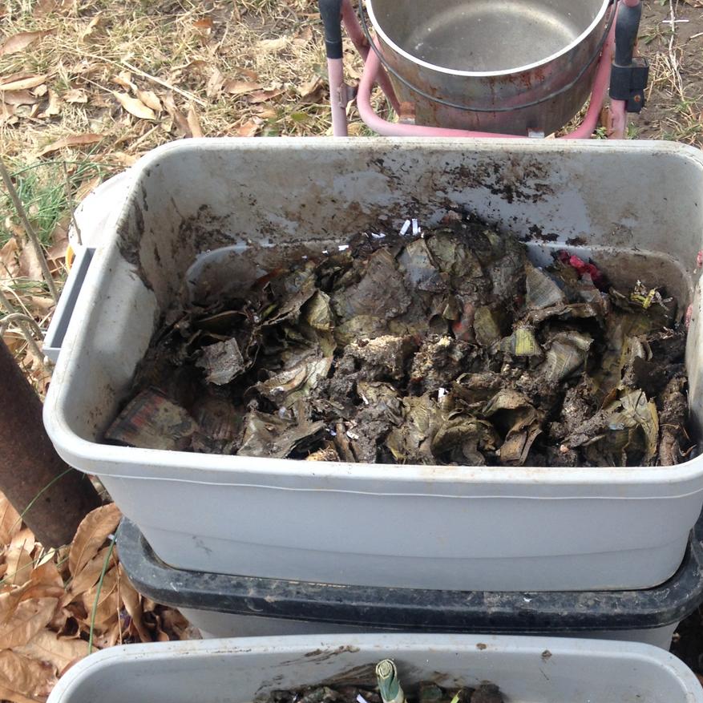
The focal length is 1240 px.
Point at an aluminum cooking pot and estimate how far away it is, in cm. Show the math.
Pixel: (491, 18)
Edge pixels: (365, 7), (609, 22)
Size in pixels = √((609 − 365)² + (22 − 7)²) = 244 px
True size ≈ 28.3 cm
Depth = focal length × true size ÷ size in pixels = 1240 × 28.3 ÷ 244 = 143.8 cm
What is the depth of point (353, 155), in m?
1.267
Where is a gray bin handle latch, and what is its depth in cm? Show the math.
Pixel: (67, 302)
Edge pixels: (48, 360), (89, 246)
Size in pixels = √((89 − 48)² + (360 − 246)²) = 121 px
True size ≈ 11.9 cm
Depth = focal length × true size ÷ size in pixels = 1240 × 11.9 ÷ 121 = 122.0 cm
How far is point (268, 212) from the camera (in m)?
1.330
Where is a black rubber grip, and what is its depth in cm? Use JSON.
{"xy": [333, 15], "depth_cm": 133.8}
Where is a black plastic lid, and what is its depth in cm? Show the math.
Pixel: (435, 599)
Edge pixels: (127, 574), (702, 595)
Size in pixels = √((702 − 127)² + (595 − 574)²) = 575 px
True size ≈ 54.6 cm
Depth = focal length × true size ÷ size in pixels = 1240 × 54.6 ÷ 575 = 117.7 cm
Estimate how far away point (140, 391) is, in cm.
122.3
